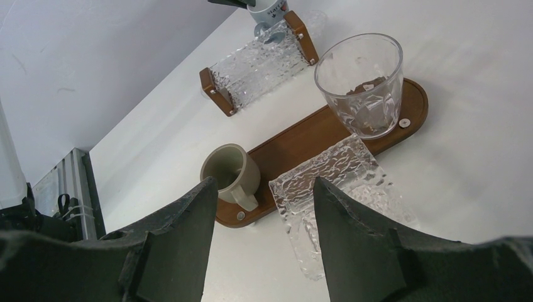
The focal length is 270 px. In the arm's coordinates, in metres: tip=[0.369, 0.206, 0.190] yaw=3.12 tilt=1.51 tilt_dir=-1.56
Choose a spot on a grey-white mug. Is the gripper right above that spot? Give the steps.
Grey-white mug: pixel (230, 165)
Where the gripper would land: (349, 256)
Error right in the image ≈ -0.125 m
Error up in the image ≈ 0.118 m
Image right, in the arm's axes = (cos(yaw), sin(yaw)) = (cos(3.12), sin(3.12)) = (-1.000, 0.022)
Image up, in the arm's axes = (-sin(yaw), cos(yaw)) = (-0.022, -1.000)
Move = error right × image right + error up × image up = -0.125 × (-1.000, 0.022) + 0.118 × (-0.022, -1.000) = (0.122, -0.121) m
New position = tip + move = (0.369, 0.206) + (0.122, -0.121) = (0.491, 0.085) m
Distance to move = √(0.122² + (-0.121)²) = 0.172 m
Lined up (within 0.02 m)? 0.172 ≥ 0.02, so no
